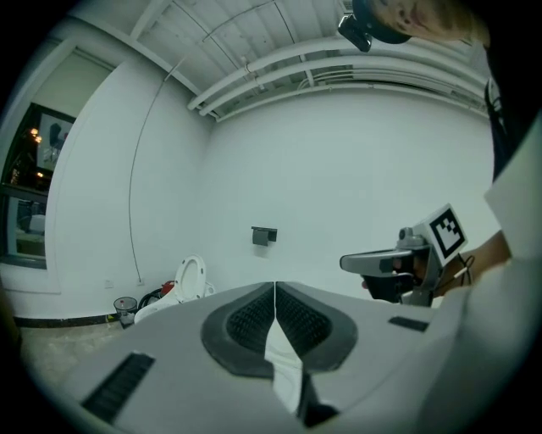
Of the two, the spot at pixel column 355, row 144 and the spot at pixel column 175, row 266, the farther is the spot at pixel column 175, row 266.
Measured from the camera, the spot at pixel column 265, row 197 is 1088 millimeters away.
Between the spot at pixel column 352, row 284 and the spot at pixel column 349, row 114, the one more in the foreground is the spot at pixel column 352, row 284.
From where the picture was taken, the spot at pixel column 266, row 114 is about 1240 millimeters away.
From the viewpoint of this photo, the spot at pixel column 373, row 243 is 714 millimeters away.
